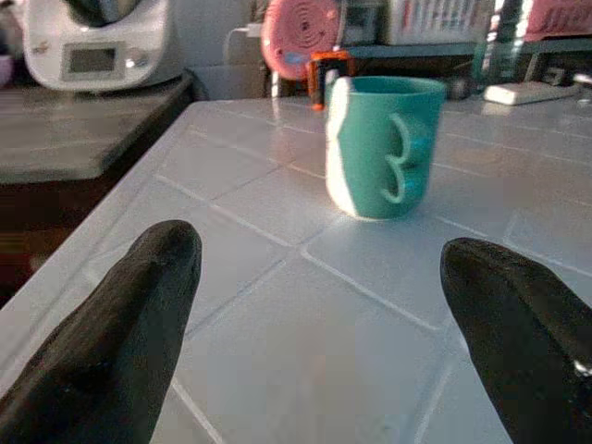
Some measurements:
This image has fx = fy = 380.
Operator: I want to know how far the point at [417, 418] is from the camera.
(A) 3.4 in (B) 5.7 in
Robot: (B)
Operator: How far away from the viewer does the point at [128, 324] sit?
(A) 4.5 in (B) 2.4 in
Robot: (B)
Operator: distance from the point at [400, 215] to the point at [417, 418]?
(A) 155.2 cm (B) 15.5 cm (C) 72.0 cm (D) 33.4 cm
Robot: (B)
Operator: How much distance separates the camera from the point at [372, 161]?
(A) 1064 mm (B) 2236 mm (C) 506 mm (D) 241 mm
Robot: (D)
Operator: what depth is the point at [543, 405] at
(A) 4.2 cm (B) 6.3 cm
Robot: (B)
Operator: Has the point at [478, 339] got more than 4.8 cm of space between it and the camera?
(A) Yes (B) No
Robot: (A)
